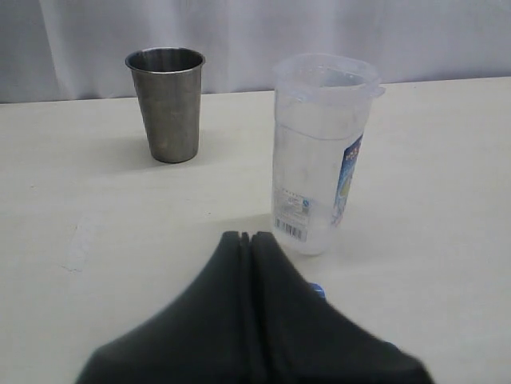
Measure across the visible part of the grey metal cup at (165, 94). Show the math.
Real size ≈ 14.0 cm
Endpoints: (165, 48), (165, 162)
Apparent size = 162 - 48 = 114 px
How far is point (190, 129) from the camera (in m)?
0.476
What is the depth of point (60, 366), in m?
0.276
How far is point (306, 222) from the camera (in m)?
0.345
